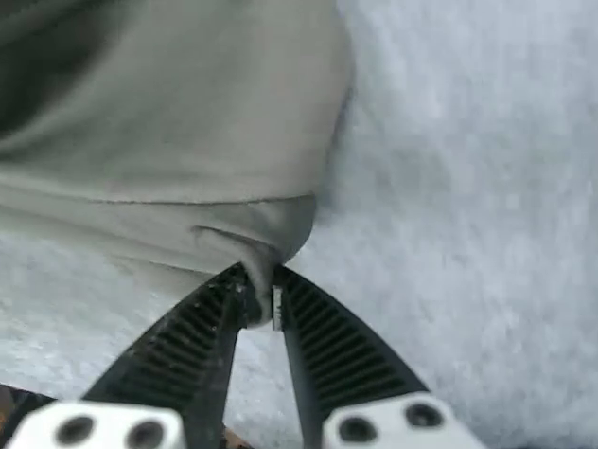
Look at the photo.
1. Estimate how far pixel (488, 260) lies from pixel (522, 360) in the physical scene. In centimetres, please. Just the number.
7.3
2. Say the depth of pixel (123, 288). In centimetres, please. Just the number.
21.0
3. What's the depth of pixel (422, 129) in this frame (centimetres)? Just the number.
16.3
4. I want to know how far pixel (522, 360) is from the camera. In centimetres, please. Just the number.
23.1
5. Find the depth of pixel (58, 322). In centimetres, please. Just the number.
22.8
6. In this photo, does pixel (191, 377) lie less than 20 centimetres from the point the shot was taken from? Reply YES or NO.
YES
